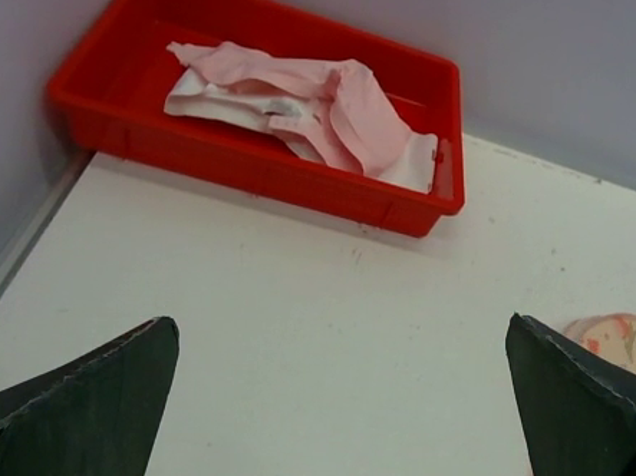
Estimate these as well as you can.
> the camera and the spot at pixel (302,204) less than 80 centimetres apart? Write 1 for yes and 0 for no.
1
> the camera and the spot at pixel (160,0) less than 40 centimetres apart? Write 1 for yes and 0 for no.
0
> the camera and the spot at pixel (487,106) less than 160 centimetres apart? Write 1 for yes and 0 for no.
1
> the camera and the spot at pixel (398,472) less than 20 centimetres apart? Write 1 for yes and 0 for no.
0
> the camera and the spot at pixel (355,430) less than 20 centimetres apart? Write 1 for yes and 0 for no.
0
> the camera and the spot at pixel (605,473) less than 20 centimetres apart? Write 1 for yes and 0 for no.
1
